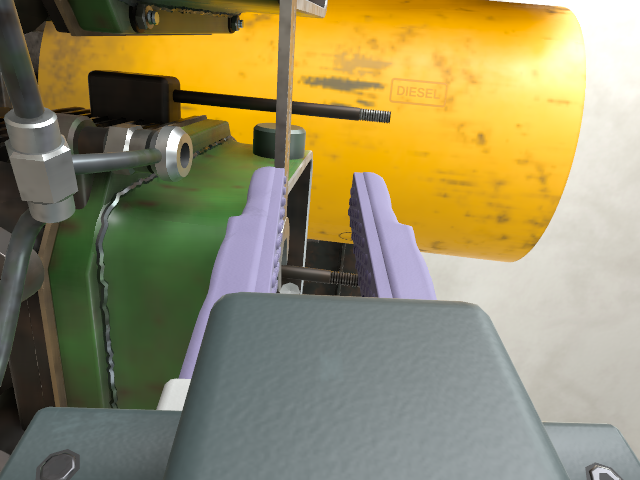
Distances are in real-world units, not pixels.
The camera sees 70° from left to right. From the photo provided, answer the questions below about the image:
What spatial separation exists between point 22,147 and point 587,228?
9.335 feet

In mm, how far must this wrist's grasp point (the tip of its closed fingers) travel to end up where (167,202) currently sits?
65

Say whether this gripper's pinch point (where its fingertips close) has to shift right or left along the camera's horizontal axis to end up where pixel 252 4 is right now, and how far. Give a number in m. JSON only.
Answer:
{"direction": "left", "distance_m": 0.024}

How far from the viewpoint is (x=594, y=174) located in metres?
2.405

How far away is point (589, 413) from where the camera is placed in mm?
2894

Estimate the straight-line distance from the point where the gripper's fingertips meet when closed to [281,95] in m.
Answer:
0.039

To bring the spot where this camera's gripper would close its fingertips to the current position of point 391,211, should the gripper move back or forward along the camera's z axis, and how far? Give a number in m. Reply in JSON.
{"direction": "back", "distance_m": 0.028}

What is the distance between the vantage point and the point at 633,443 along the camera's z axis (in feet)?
9.631

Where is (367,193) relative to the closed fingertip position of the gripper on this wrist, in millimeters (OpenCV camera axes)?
(16, 3, -19)

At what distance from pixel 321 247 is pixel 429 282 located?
1349 mm

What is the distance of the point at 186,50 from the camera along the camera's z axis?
74.4 cm

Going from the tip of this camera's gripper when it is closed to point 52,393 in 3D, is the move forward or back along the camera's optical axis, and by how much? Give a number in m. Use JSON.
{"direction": "forward", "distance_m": 0.024}

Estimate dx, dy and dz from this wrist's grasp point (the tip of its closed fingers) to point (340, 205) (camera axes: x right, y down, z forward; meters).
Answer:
(0.037, -0.043, 0.640)

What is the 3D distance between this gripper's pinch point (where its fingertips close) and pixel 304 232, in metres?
0.193

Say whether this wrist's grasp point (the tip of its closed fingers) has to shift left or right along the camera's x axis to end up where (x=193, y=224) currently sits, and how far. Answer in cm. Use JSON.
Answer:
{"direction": "left", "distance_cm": 4.8}

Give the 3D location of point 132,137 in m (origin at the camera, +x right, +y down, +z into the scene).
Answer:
(-0.067, -0.037, 0.163)

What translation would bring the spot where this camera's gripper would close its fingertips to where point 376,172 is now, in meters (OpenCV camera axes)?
(0.094, -0.093, 0.589)

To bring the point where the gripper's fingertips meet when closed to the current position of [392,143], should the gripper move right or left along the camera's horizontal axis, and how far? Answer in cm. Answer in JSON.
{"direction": "right", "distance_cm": 11.7}

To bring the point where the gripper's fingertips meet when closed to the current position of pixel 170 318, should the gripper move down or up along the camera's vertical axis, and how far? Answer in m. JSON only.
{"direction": "down", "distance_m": 0.050}
